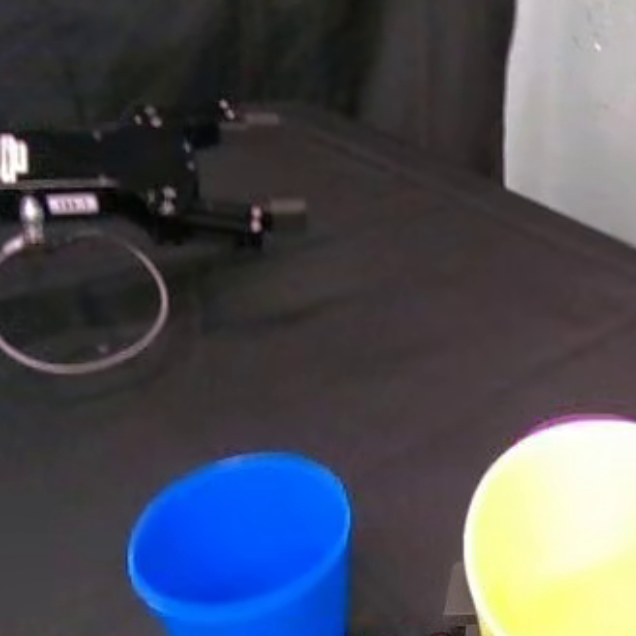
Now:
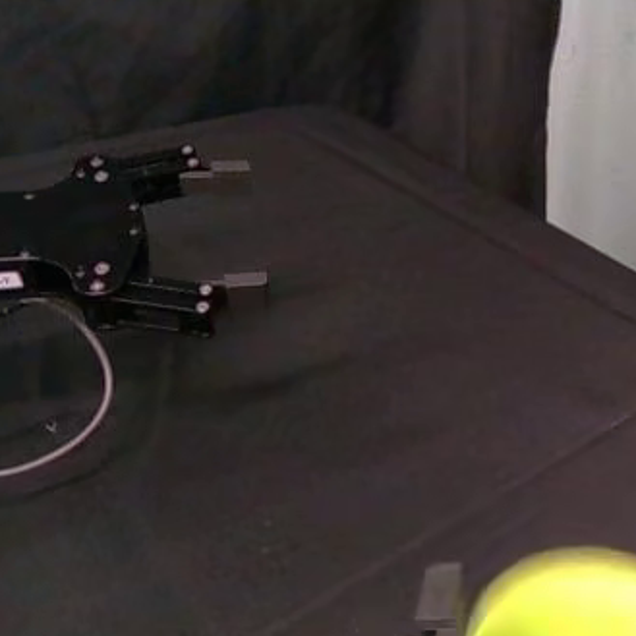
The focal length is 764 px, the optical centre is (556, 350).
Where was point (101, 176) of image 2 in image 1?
[156, 122]
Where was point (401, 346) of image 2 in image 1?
[402, 286]
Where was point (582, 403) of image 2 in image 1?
[564, 324]
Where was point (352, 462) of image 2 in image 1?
[375, 369]
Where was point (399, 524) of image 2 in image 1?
[422, 410]
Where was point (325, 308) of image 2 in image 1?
[329, 258]
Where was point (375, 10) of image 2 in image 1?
[344, 12]
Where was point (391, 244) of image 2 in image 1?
[379, 210]
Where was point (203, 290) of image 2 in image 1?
[255, 213]
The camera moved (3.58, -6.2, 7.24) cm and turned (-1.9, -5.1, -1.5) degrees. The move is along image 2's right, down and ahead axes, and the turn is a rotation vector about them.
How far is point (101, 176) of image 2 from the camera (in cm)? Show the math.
In image 1: (156, 122)
Lens distortion: small
With the camera's turn undone = (156, 122) rotated by (1.9, 5.1, 1.5) degrees = (241, 95)
Shift in x = 241 − 101 = 140 px
Pixels from centre = 241 − 556 = -315 px
Depth = (focal length × move right − pixels from centre × move ahead) / shift = (764 × 3.58 − (-315) × 7.24) / 140 = (2735.12 − (-2280.6)) / 140 = 5015.72 / 140 = 35.8 cm
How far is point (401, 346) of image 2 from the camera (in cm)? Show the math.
In image 1: (402, 286)
Lens distortion: small
With the camera's turn undone = (402, 286) rotated by (1.9, 5.1, 1.5) degrees = (473, 258)
Shift in y = 258 − 346 = -88 px
Pixels from centre = 258 − 350 = -92 px
Depth = (focal length × move down − pixels from centre × move ahead) / shift = (764 × (-6.2) − (-92) × 7.24) / (-88) = (-4736.8 − (-666.08)) / (-88) = -4070.72 / (-88) = 46.3 cm
